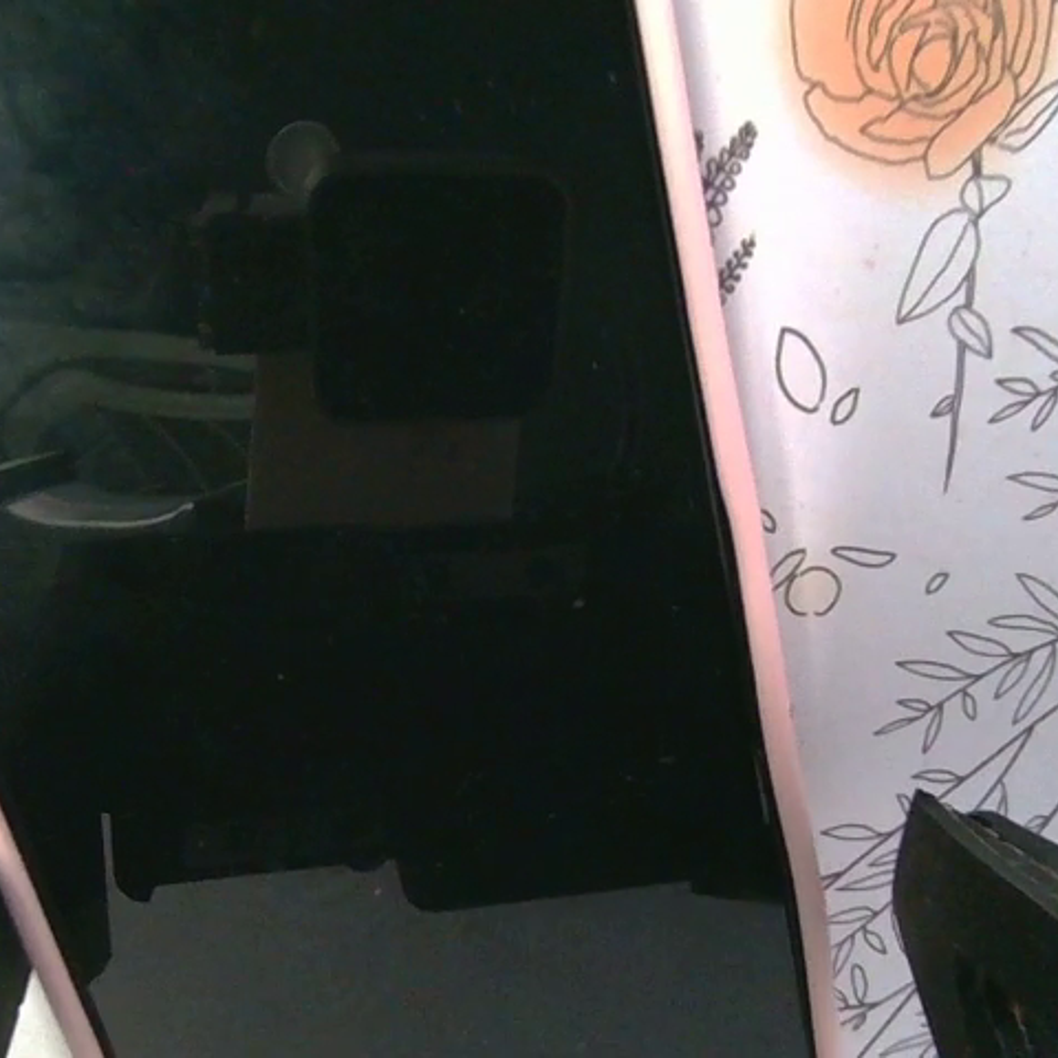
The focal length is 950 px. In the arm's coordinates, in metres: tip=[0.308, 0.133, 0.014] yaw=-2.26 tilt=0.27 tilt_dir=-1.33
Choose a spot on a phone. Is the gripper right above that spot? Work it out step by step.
Phone: pixel (307, 435)
Where the gripper would land: (474, 839)
Offset right in the image ≈ -0.015 m
Offset up in the image ≈ 0.043 m
Image right, in the arm's axes = (cos(yaw), sin(yaw)) = (cos(-2.26), sin(-2.26)) = (-0.636, -0.772)
Image up, in the arm's axes = (-sin(yaw), cos(yaw)) = (0.772, -0.636)
Move = offset right × image right + offset up × image up = -0.015 × (-0.636, -0.772) + 0.043 × (0.772, -0.636) = (0.043, -0.016) m
New position = tip + move = (0.308, 0.133) + (0.043, -0.016) = (0.351, 0.117) m
Length of the move = √(0.043² + (-0.016)²) = 0.046 m
Lined up (within 0.02 m)? 0.046 ≥ 0.02, so no
